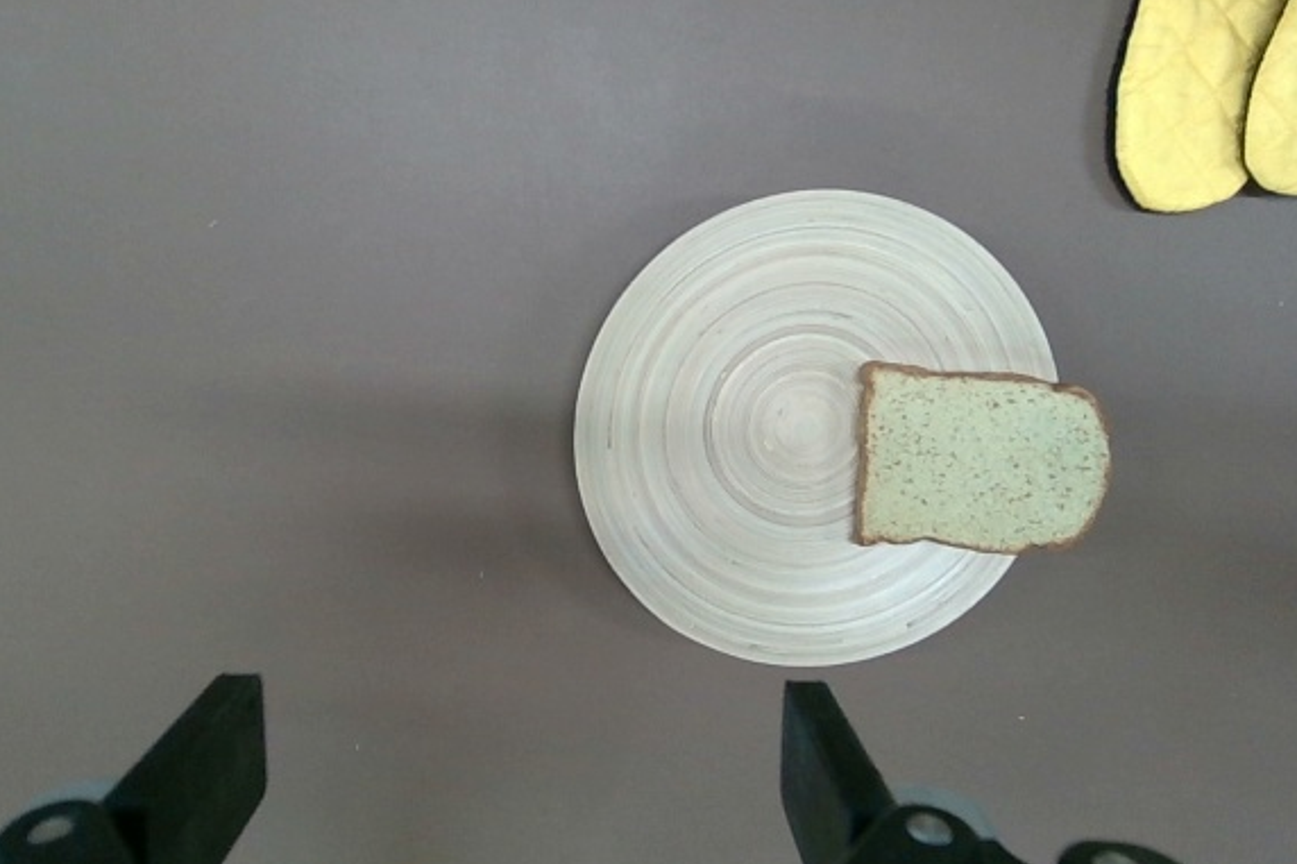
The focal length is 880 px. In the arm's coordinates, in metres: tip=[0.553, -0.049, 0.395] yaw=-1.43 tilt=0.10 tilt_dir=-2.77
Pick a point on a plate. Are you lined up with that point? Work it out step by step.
Plate: at (744, 422)
Spot straight below the gripper: (552, 348)
Error right in the picture ~ 0.121 m
Error up in the picture ~ -0.049 m
Picture right, in the arm's axes = (cos(yaw), sin(yaw)) = (cos(-1.43), sin(-1.43)) = (0.140, -0.990)
Picture up, in the arm's axes = (-sin(yaw), cos(yaw)) = (0.990, 0.140)
Move = error right * picture right + error up * picture up = 0.121 * (0.140, -0.990) + (-0.049) * (0.990, 0.140) = (-0.032, -0.127) m
Target = tip + move = (0.553, -0.049) + (-0.032, -0.127) = (0.521, -0.176) m
Length of the move = sqrt((-0.032)**2 + (-0.127)**2) = 0.131 m
Lined up (within 0.02 m)? 0.131 >= 0.02, so no
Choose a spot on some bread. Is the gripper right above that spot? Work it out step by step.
Bread: at (980, 461)
Spot straight below the gripper: (552, 348)
Error right in the picture ~ 0.257 m
Error up in the picture ~ -0.066 m
Picture right, in the arm's axes = (cos(yaw), sin(yaw)) = (cos(-1.43), sin(-1.43)) = (0.140, -0.990)
Picture up, in the arm's axes = (-sin(yaw), cos(yaw)) = (0.990, 0.140)
Move = error right * picture right + error up * picture up = 0.257 * (0.140, -0.990) + (-0.066) * (0.990, 0.140) = (-0.029, -0.264) m
Target = tip + move = (0.553, -0.049) + (-0.029, -0.264) = (0.524, -0.313) m
Length of the move = sqrt((-0.029)**2 + (-0.264)**2) = 0.266 m
Lined up (within 0.02 m)? 0.266 >= 0.02, so no
